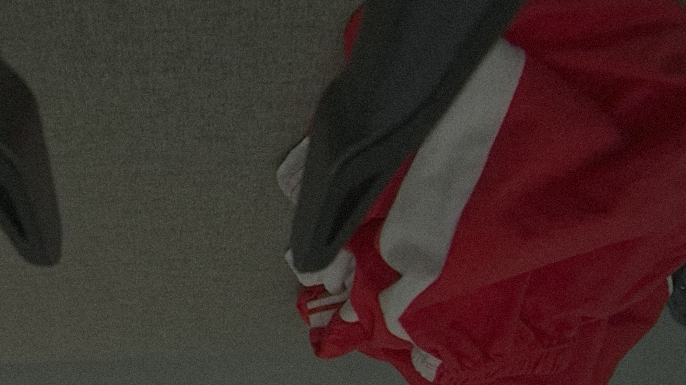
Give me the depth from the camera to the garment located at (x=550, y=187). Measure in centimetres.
21.9
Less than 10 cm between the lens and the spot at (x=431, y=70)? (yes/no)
Yes
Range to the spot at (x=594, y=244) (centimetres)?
23.2
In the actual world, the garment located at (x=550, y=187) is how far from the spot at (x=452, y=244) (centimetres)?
3.6
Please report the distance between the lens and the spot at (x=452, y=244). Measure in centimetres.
21.7
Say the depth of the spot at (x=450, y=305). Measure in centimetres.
26.3
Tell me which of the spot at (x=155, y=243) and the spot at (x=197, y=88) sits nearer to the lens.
spot at (x=197, y=88)
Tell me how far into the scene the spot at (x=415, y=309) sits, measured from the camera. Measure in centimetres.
25.4
